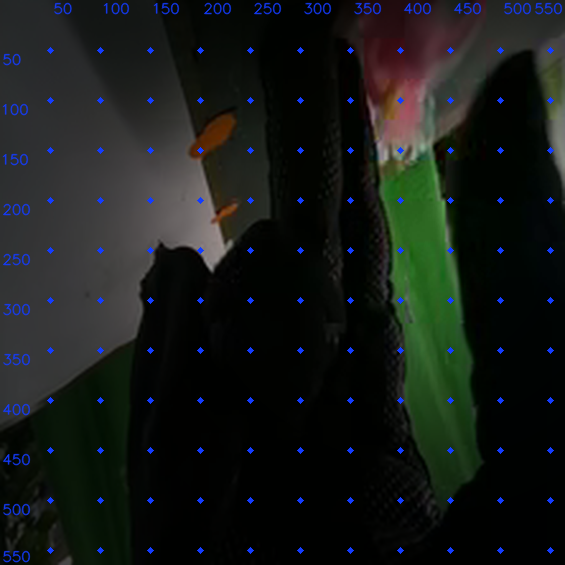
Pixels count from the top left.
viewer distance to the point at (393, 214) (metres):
1.4
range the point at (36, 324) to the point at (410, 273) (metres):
1.5
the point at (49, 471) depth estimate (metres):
1.2
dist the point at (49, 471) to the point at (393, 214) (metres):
1.7
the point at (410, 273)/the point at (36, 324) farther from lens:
point at (410, 273)
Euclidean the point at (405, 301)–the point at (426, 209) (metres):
0.3
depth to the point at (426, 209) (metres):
1.4
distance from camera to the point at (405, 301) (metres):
1.4
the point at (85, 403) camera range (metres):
1.3
